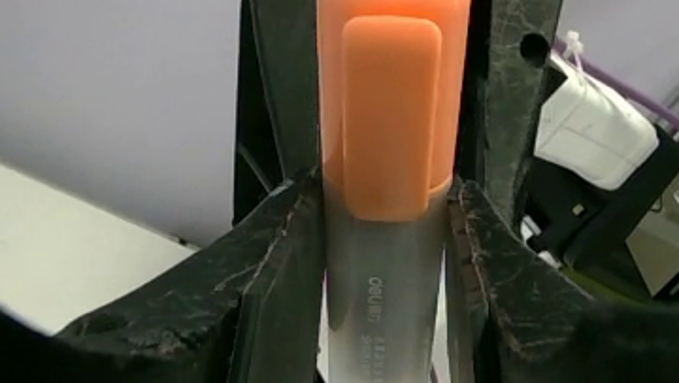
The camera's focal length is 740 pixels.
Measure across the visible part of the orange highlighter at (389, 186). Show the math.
True size ~ 2.1 cm
Edge pixels: (325, 186), (449, 186)
Size in the image = 449 - 325 = 124 px
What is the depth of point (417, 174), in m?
0.12
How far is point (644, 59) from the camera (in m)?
0.77
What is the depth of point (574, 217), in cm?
52.7
